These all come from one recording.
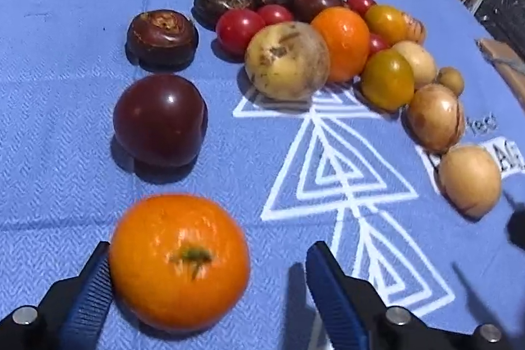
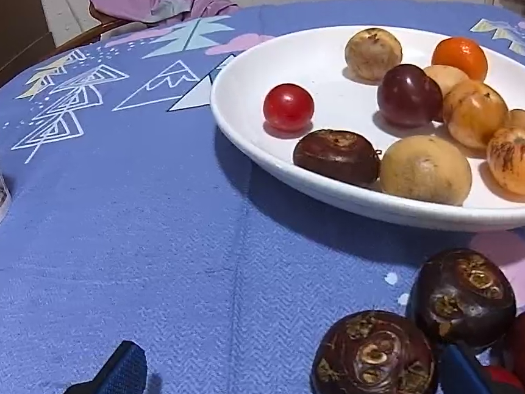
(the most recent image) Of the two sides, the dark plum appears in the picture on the right.
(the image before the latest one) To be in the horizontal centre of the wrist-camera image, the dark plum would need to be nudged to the right.
